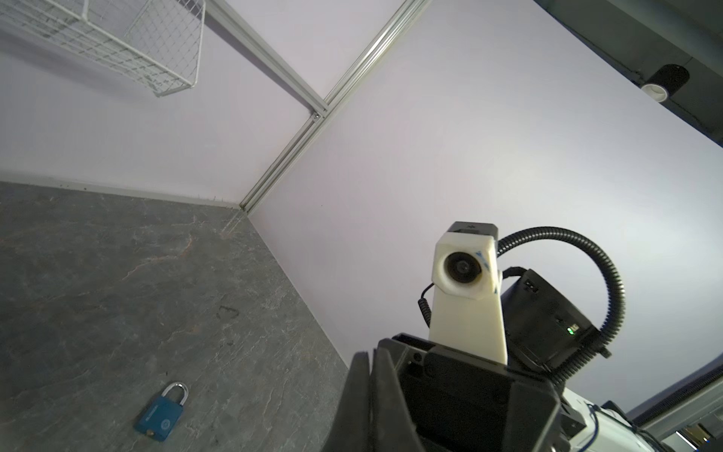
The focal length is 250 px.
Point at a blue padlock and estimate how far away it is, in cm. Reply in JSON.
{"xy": [156, 422], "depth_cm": 31.0}
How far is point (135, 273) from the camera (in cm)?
42.3
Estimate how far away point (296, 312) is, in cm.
66.3
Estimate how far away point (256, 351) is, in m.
0.497
